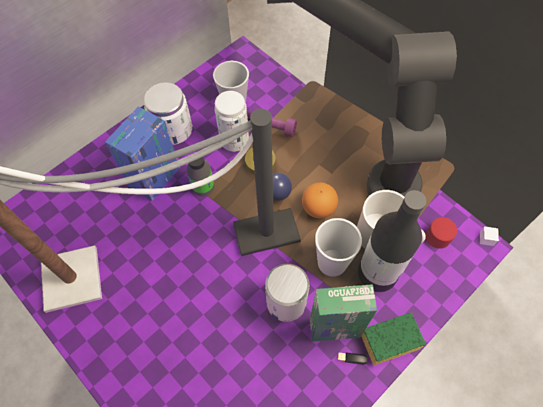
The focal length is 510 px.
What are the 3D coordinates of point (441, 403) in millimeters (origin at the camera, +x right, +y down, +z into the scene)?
(558, 658, 1686)

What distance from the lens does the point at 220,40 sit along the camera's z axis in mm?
1326

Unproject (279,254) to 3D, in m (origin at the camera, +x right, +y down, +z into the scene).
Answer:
(0.015, 0.100, 1.002)

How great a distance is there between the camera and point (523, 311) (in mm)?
1823

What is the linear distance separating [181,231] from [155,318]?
7.02 inches

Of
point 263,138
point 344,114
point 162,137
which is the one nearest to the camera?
point 263,138

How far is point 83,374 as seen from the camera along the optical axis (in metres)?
0.902

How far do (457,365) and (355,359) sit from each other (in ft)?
3.307

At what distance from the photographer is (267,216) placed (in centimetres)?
92.2

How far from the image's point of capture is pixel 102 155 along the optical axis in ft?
3.646

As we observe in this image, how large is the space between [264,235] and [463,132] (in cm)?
75.2

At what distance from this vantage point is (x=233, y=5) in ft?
8.328

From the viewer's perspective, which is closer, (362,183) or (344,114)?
(362,183)

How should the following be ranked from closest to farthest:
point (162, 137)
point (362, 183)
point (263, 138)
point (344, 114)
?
point (263, 138)
point (162, 137)
point (362, 183)
point (344, 114)

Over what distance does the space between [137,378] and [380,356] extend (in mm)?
423

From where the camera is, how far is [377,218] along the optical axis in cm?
102.9

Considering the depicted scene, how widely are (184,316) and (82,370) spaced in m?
0.198

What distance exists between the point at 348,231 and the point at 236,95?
0.346m

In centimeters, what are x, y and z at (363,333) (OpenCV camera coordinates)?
(16.2, 22.9, 90.4)

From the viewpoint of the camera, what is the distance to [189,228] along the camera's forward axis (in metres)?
1.030

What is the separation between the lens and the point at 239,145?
1088mm

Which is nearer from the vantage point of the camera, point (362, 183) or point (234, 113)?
point (234, 113)

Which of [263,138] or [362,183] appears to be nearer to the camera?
[263,138]
